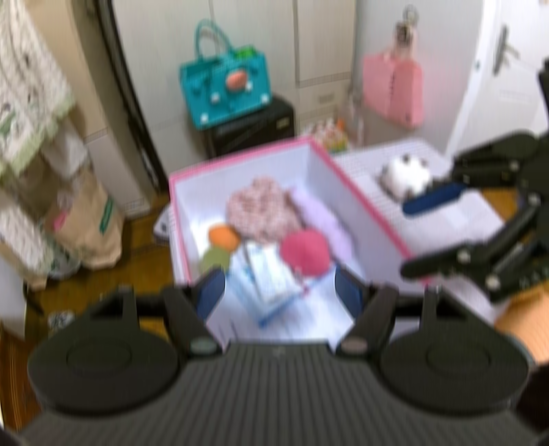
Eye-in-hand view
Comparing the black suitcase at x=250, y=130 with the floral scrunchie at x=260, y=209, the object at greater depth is the black suitcase.
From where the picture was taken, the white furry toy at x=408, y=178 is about 0.368 metres away.
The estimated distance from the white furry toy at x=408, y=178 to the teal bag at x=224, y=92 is 0.629 metres.
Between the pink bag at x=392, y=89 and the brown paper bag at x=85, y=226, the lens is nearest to the brown paper bag.
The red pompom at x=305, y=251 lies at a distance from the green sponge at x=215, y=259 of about 0.109 metres.
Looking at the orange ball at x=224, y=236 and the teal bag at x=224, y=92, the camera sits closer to the orange ball.
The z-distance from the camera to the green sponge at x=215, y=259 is 0.305 metres.
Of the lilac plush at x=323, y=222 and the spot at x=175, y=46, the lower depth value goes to the lilac plush at x=323, y=222.
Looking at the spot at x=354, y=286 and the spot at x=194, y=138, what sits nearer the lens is the spot at x=354, y=286.
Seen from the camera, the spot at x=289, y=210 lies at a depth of 0.306 metres.
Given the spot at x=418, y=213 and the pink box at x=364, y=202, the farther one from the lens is the pink box at x=364, y=202.
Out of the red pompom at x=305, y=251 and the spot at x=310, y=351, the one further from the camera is the red pompom at x=305, y=251.
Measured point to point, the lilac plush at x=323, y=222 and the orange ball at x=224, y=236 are 0.127 metres apart.
